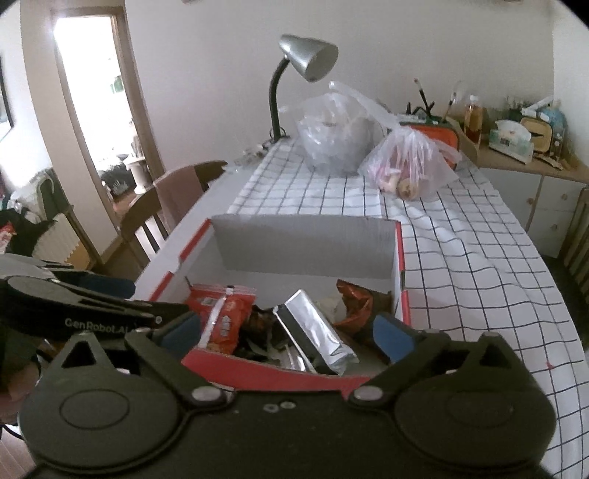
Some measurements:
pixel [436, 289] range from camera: 368 millimetres
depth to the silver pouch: 283 millimetres
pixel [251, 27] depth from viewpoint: 773 millimetres
